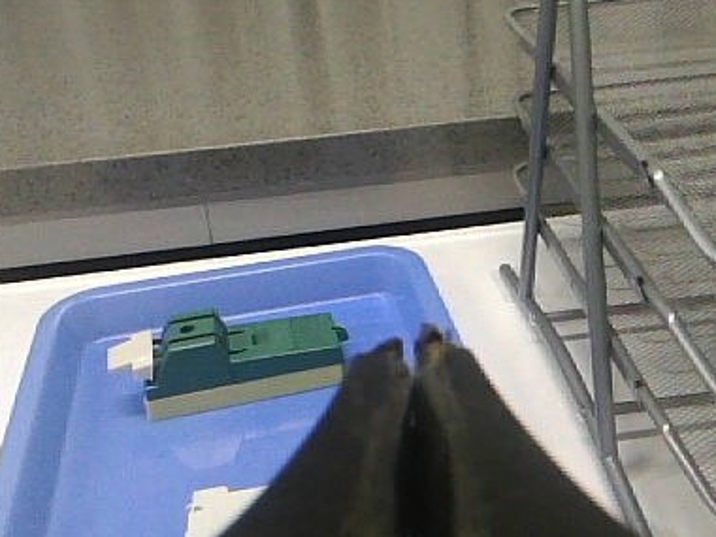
Q: I'm trying to figure out how much farther back pixel x=195, y=97 is than pixel x=129, y=390. Any idea (mm)? Just the number.
A: 219
Q: From where this photo was taken, how far away is pixel x=650, y=140 (mm)? Just the number.
A: 505
Q: In this photo, does pixel x=517, y=234 lie less than 1000 mm from the point the shot was taken from?
A: Yes.
Q: Depth estimate for pixel x=664, y=498, please. Answer in mm. Just the number.
A: 482
Q: How far off is pixel x=366, y=296 from whoever took this picture (mm)? Just the number.
A: 681
Q: Could you estimate how far pixel x=313, y=292 is from the camera (mm)? Just the number.
A: 678
